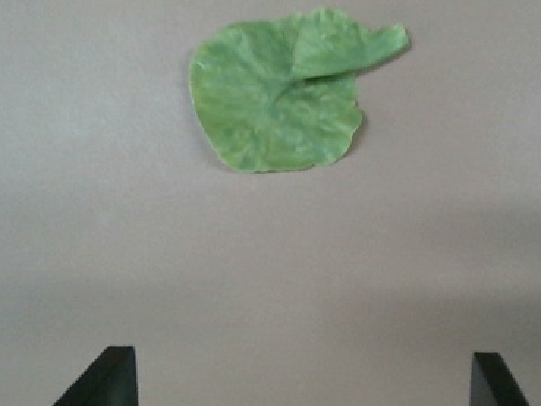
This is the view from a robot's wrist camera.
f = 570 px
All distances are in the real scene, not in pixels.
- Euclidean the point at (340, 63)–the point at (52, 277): 24.3cm
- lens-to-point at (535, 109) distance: 35.4cm
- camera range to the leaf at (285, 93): 37.5cm
